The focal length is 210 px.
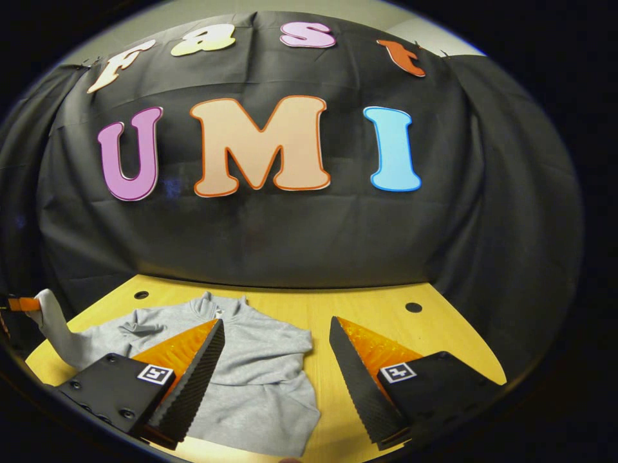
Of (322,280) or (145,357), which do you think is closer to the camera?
(145,357)

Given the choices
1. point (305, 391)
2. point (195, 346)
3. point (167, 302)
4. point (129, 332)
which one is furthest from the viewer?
point (167, 302)

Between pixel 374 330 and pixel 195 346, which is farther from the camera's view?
pixel 374 330

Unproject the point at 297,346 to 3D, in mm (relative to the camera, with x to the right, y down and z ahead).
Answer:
(-15, 262, 355)

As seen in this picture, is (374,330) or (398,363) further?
(374,330)

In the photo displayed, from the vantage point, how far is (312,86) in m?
0.477

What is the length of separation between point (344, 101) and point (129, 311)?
0.981 metres

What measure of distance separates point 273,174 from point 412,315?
1.987 ft

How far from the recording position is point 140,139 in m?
0.399

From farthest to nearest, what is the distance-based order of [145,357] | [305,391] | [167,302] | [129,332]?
[167,302] > [129,332] > [305,391] > [145,357]

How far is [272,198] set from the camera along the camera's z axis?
0.558 metres

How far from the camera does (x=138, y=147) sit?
410 millimetres

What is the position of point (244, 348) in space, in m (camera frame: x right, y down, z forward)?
(-0.127, 0.281, 0.357)

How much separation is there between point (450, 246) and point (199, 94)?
3.335 ft

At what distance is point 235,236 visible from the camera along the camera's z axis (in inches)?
22.90

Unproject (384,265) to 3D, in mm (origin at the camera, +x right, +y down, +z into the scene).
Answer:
(251, 125, 640)

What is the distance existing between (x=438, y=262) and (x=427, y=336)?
0.348 m

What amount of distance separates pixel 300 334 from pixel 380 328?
0.717ft

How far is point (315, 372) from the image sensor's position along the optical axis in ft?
1.070

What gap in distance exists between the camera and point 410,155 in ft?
1.845

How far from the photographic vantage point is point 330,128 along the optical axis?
0.521 metres

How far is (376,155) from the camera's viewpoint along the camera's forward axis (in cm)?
55.6

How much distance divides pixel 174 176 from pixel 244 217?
25.7cm
